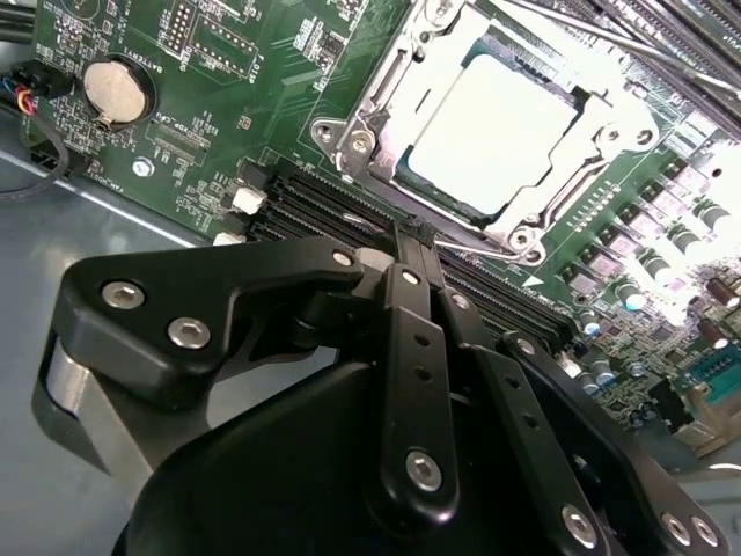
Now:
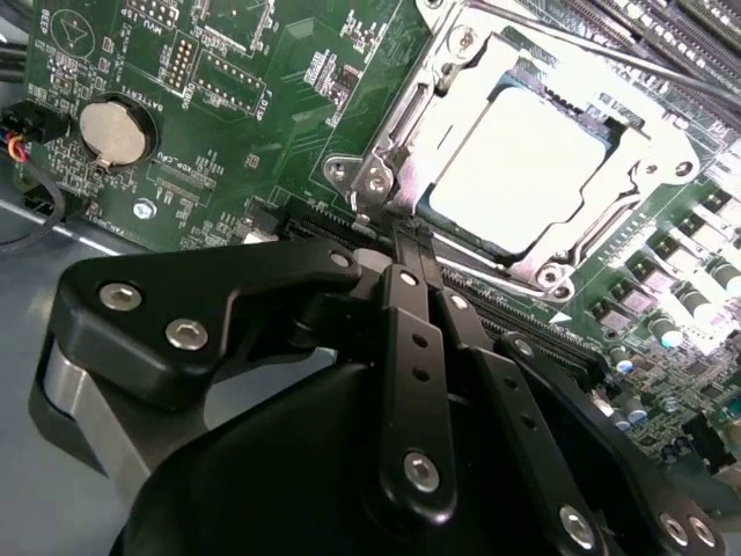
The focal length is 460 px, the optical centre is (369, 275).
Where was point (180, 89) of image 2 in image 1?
[178, 52]
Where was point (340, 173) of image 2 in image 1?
[327, 136]
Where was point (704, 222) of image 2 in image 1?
[664, 189]
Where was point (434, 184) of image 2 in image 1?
[413, 146]
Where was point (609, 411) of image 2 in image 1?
[576, 371]
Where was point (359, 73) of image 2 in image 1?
[344, 40]
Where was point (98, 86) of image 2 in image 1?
[102, 47]
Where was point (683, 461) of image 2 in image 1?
[649, 425]
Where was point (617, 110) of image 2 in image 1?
[582, 79]
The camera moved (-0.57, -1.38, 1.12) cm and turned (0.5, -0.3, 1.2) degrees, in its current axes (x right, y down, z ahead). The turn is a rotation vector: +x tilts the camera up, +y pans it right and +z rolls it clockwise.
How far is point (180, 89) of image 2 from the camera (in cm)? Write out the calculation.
In image 1: (178, 52)
Lens distortion: small
With the camera's turn undone = (178, 52) rotated by (-0.5, 0.3, -1.2) degrees = (177, 61)
Shift in y = 61 - 89 = -28 px
Pixels from centre = 61 - 275 = -214 px
Depth = (focal length × move down - pixels from centre × move ahead) / shift = (460 × (-1.38) - (-214) × 1.12) / (-28) = (-634.8 - (-239.68)) / (-28) = -395.12 / (-28) = 14.1 cm
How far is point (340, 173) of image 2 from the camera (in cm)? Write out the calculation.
In image 1: (327, 136)
Lens distortion: small
With the camera's turn undone = (327, 136) rotated by (-0.5, 0.3, -1.2) degrees = (327, 141)
Shift in y = 141 - 173 = -32 px
Pixels from centre = 141 - 275 = -134 px
Depth = (focal length × move down - pixels from centre × move ahead) / shift = (460 × (-1.38) - (-134) × 1.12) / (-32) = (-634.8 - (-150.08)) / (-32) = -484.72 / (-32) = 15.1 cm
